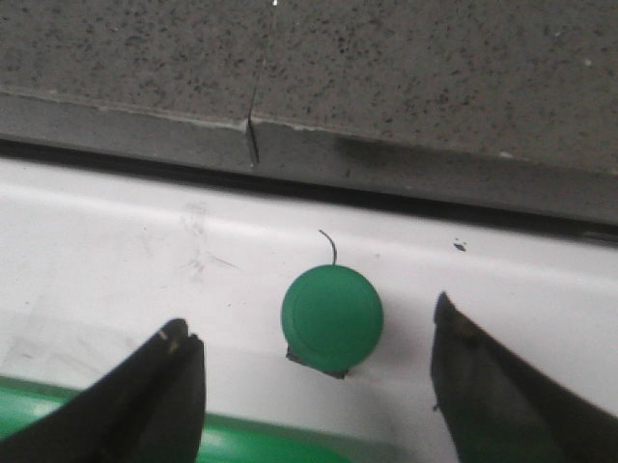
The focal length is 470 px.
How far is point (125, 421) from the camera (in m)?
0.074
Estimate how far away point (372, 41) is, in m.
0.198
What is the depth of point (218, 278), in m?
0.258
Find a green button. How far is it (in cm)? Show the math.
Location: (331, 313)
Endpoints: (332, 265), (332, 370)
Apparent span = 370 - 265 = 105 px
Real span ≈ 3.9 cm
Distance from the camera = focal length · real span / apparent span = 470 · 3.9 / 105 = 17.5 cm
